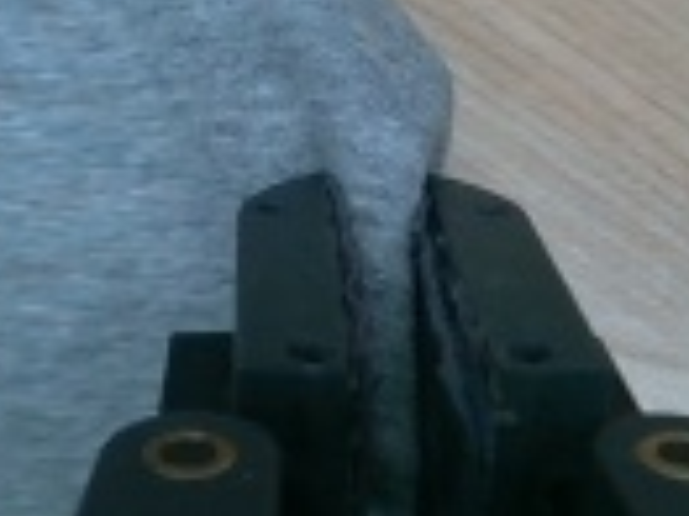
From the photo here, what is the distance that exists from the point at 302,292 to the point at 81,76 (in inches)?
1.39

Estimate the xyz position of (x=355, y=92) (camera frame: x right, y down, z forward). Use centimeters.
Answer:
(0.1, -1.4, 9.7)

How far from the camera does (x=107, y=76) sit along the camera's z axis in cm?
10.4

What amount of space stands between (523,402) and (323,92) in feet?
0.12

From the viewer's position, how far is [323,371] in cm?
7.5

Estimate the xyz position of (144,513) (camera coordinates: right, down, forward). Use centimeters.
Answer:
(-1.1, 1.4, 6.4)

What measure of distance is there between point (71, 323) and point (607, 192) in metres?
0.06

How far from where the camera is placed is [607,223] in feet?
0.41

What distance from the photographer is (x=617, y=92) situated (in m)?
0.13

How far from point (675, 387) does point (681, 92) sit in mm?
33

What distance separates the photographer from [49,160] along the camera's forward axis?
3.95 inches

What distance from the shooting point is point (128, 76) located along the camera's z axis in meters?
0.10

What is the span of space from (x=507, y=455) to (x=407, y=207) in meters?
0.03

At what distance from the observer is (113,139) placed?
10.1cm

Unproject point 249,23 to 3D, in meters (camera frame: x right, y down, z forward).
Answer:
(-0.009, -0.021, 0.101)

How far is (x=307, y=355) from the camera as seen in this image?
78 millimetres

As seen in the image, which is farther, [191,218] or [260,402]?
[191,218]

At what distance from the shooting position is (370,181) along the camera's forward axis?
0.317 feet

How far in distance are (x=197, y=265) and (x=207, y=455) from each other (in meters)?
0.03
